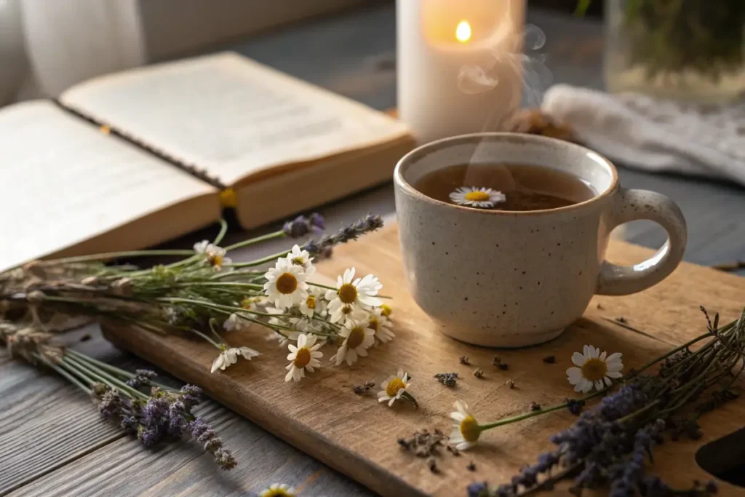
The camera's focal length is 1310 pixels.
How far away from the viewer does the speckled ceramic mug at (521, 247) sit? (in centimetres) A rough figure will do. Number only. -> 53
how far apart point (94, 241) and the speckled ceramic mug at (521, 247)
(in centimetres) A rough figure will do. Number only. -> 23
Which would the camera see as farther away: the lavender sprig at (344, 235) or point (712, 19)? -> point (712, 19)
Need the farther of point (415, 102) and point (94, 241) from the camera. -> point (415, 102)
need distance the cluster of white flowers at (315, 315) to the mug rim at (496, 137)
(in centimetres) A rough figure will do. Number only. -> 12
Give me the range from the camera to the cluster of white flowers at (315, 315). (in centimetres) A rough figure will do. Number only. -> 57
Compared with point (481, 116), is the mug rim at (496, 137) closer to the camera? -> yes
